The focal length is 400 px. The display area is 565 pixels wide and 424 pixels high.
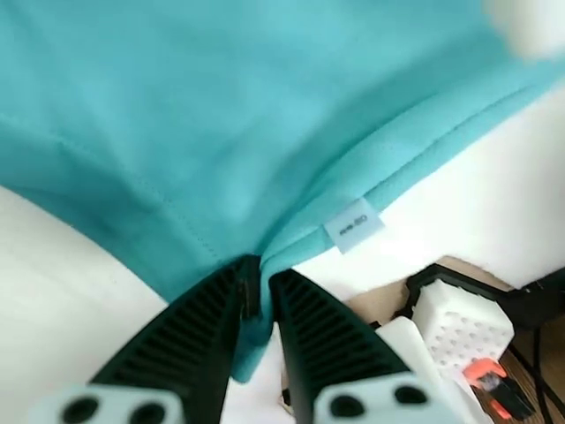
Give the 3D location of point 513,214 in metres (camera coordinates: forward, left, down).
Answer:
(0.179, -0.104, 0.000)

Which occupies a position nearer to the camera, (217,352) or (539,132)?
(217,352)

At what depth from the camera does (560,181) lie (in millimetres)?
172

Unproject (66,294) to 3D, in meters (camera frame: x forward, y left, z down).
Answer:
(0.164, 0.088, 0.033)

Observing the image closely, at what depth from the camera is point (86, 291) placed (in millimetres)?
164

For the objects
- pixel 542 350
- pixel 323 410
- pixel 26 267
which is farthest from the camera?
pixel 542 350

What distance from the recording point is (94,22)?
107 mm

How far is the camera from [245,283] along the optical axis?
11.8 centimetres

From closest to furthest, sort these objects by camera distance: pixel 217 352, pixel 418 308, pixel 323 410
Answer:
pixel 323 410 < pixel 217 352 < pixel 418 308

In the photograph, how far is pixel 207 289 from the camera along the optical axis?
0.113 meters

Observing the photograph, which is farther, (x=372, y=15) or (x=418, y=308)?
(x=418, y=308)

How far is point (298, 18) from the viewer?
0.113m

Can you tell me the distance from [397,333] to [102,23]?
16.1 cm

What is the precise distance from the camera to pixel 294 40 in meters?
0.117

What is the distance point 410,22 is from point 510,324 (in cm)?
16.2

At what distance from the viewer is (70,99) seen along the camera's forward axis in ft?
0.384

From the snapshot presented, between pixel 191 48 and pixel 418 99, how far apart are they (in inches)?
2.90

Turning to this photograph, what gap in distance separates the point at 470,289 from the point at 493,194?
0.056 m

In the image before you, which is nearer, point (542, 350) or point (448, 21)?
point (448, 21)

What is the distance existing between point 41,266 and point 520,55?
0.188 metres

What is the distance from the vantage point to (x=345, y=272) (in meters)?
0.183

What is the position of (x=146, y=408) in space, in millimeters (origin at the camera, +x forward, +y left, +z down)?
(72, 24, 35)

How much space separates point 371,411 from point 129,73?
106mm
